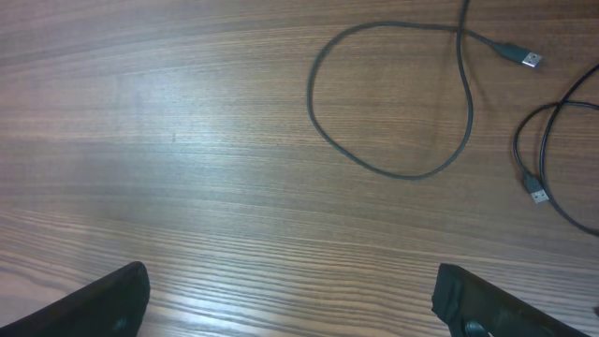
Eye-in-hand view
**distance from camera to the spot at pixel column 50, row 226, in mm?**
about 498mm

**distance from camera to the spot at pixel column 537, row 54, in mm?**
about 311mm

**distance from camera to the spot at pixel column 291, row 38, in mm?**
about 395mm

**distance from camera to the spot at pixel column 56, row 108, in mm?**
about 494mm

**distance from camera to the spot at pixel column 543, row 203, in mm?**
about 325mm

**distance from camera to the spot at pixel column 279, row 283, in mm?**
about 399mm

